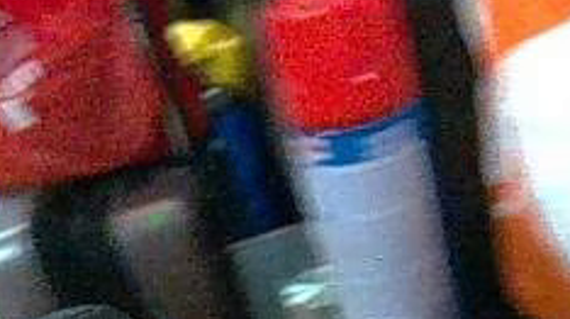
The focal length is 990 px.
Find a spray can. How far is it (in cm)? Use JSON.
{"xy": [337, 35], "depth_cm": 36.6}
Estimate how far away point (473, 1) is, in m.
0.343
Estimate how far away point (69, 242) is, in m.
0.907
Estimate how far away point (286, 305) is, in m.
0.548
